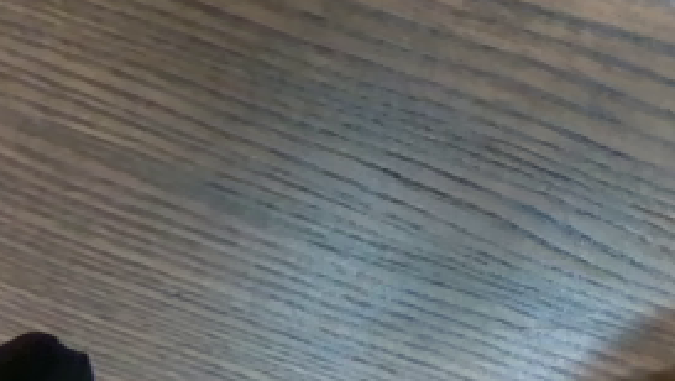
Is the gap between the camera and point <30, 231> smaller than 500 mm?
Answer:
Yes.
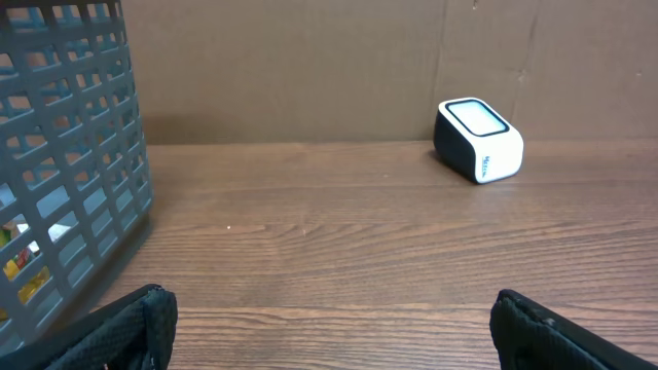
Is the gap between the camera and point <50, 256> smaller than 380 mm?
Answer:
Yes.
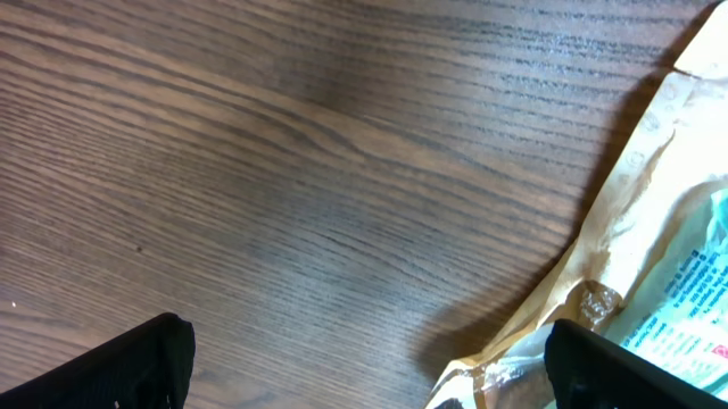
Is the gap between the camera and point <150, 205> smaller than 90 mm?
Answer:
No.
